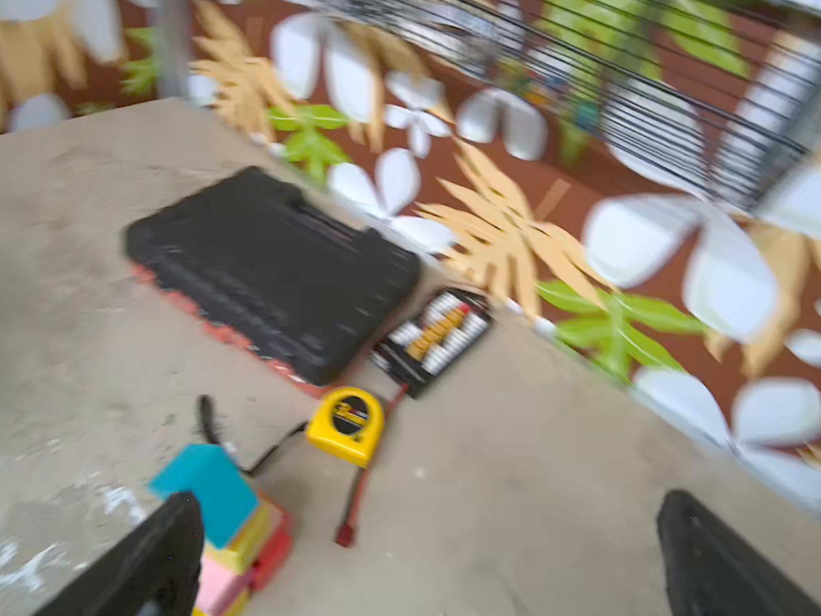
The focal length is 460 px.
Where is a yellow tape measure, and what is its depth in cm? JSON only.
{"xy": [346, 426], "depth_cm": 39.2}
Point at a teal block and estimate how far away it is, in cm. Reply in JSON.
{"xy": [201, 471], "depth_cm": 25.2}
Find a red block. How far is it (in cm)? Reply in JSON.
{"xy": [278, 545], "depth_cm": 31.0}
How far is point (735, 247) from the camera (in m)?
0.436
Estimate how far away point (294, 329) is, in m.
0.415
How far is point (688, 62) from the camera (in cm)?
39.4
